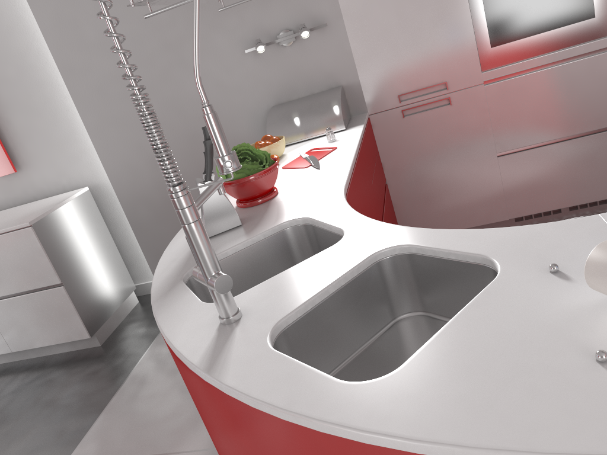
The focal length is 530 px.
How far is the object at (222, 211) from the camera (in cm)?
169.0
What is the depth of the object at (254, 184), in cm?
190.1
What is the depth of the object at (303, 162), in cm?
225.9
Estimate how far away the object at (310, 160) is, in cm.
220.4
